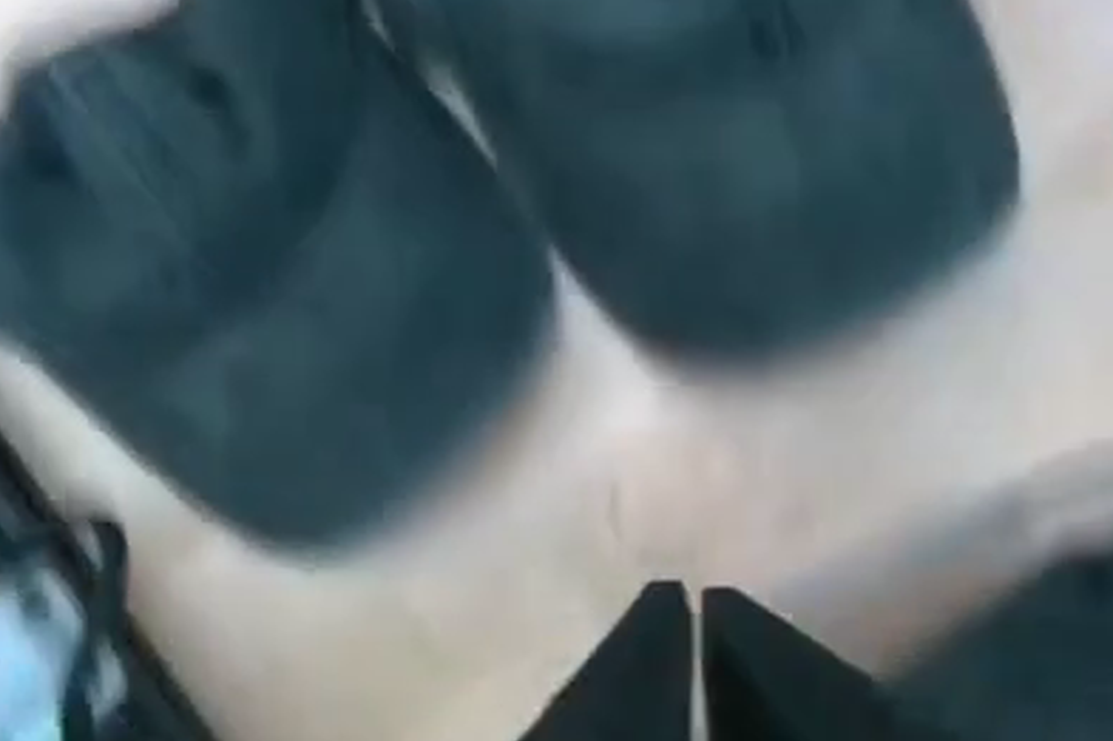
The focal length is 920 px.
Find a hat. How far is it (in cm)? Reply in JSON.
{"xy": [225, 228], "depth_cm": 25.7}
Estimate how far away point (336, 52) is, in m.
0.259
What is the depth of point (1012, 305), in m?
0.283
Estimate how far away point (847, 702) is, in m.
0.074
